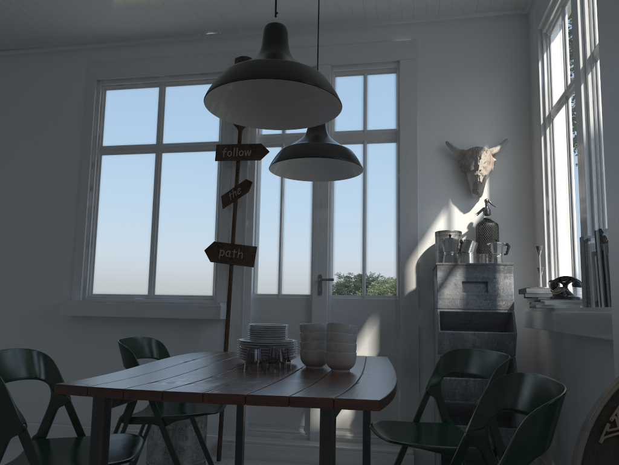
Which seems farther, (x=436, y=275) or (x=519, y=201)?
(x=519, y=201)

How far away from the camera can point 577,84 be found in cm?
309

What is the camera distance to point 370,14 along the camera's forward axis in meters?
4.55

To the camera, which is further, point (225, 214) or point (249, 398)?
point (225, 214)

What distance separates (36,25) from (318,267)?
3350 millimetres

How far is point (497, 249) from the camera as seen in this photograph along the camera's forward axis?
3822mm

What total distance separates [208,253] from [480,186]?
2262 mm

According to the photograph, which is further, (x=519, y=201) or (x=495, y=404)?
(x=519, y=201)

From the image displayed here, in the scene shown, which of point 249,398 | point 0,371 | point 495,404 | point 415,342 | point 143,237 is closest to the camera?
point 249,398

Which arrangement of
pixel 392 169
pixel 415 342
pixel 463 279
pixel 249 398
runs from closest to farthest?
1. pixel 249 398
2. pixel 463 279
3. pixel 415 342
4. pixel 392 169

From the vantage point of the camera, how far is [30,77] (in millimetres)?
5253

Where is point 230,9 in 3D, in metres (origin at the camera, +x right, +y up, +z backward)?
(-0.67, 1.95, -4.52)

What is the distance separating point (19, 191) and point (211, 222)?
1.95 meters

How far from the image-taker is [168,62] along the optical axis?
498 cm

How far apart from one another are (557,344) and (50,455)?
3058 mm

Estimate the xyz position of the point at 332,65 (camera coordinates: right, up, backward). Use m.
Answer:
(0.20, 1.55, -4.69)

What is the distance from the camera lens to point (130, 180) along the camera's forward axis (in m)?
4.99

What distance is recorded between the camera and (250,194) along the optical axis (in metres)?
4.69

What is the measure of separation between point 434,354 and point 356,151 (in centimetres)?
181

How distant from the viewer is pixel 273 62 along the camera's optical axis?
228 cm

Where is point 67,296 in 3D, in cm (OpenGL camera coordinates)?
(-221, -49, -489)

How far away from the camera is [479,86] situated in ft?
14.6

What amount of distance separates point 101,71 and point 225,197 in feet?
6.00
